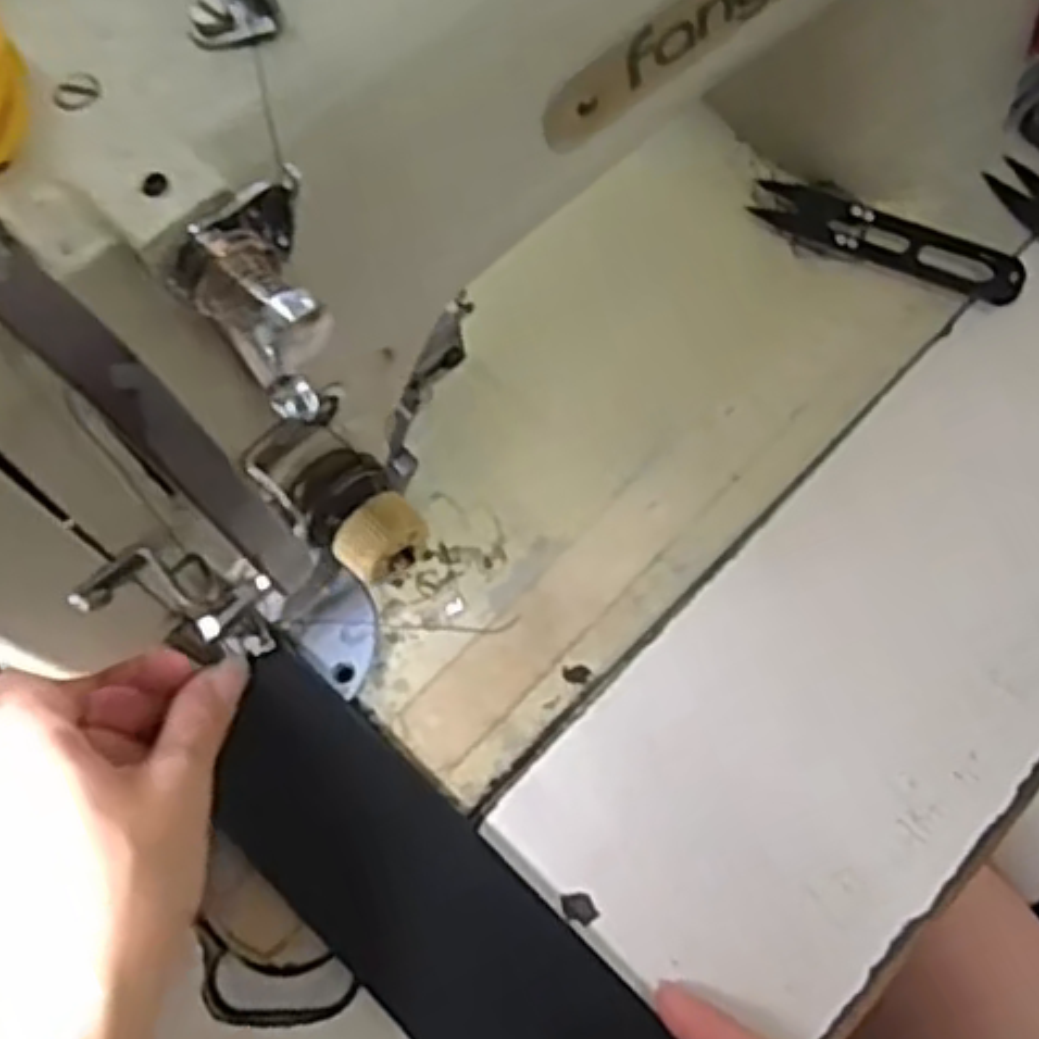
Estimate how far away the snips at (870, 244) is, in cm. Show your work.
Endpoints: (753, 194), (1021, 293)
Real size: about 10.5 cm
Apparent size = sqrt((1021 - 753)^2 + (293 - 194)^2) = 286 px
Focal length: about 1240 px
Distance = focal length * real size / apparent size = 1240 * 10.5 / 286 = 45.5 cm
